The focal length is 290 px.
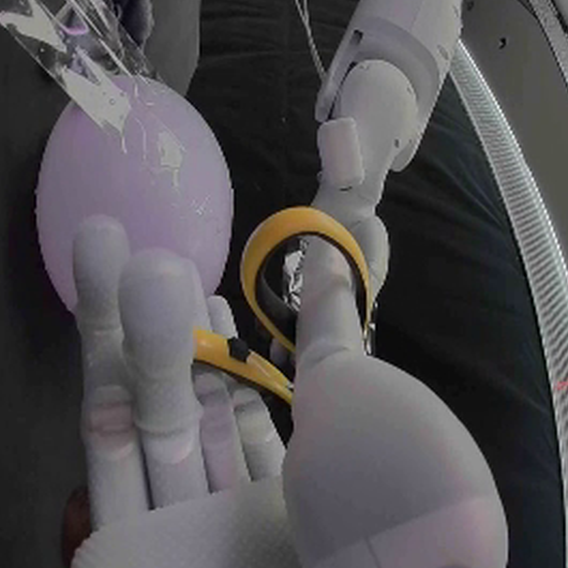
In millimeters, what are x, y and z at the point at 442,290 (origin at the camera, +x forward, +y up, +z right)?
(1017, -6, 612)

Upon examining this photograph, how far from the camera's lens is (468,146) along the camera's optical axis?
149.8 cm

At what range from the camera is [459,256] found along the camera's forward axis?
111.5 centimetres

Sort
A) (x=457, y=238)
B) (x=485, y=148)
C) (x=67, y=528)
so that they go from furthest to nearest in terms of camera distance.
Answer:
(x=485, y=148)
(x=457, y=238)
(x=67, y=528)

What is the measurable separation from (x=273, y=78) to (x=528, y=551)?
1.995 meters

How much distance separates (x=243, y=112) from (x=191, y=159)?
1041 millimetres

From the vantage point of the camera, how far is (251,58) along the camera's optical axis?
127.3 cm

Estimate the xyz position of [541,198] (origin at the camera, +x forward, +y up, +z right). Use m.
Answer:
(1.139, 0.424, 1.329)

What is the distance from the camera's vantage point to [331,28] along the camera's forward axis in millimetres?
1616

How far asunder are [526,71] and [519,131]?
32.7 centimetres

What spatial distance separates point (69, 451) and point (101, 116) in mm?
255

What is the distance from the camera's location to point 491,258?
3.863 ft

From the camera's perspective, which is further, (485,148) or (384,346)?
(485,148)

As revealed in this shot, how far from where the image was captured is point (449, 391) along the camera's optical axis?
34.07 inches

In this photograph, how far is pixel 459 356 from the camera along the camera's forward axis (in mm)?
929

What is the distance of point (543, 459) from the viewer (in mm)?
841

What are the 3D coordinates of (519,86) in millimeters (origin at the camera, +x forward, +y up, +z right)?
(1259, 1023, 1364)

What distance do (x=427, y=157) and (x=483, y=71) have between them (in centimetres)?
95.9

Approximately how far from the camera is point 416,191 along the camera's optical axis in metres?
1.185

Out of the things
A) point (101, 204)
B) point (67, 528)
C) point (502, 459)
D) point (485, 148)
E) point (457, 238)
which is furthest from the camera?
point (485, 148)

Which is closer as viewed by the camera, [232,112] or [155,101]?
[155,101]

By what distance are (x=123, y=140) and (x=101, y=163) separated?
16 mm

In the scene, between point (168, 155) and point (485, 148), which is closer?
point (168, 155)
